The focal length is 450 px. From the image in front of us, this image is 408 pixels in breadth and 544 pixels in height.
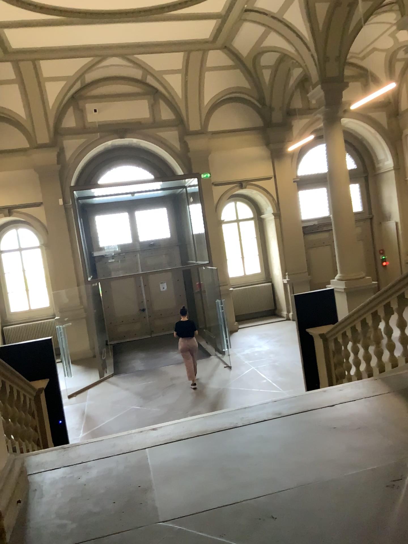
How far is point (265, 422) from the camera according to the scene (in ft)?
12.1

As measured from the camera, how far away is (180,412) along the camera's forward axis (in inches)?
186

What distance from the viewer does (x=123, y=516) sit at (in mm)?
2656

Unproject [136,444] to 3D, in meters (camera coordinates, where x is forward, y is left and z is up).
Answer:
(3.59, 0.55, -1.38)

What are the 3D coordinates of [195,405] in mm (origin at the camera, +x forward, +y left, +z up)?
(4777, 98, -1428)

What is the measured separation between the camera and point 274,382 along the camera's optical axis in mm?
4965

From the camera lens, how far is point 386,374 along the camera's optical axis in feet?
14.1

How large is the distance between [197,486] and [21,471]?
3.97 feet

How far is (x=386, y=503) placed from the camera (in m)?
2.43

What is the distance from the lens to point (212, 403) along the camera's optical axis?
4738 millimetres

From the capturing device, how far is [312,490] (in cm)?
263

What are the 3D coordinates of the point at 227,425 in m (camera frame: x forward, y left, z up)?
(3.72, -0.19, -1.27)

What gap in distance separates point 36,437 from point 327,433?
8.81ft

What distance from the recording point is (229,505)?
2596mm
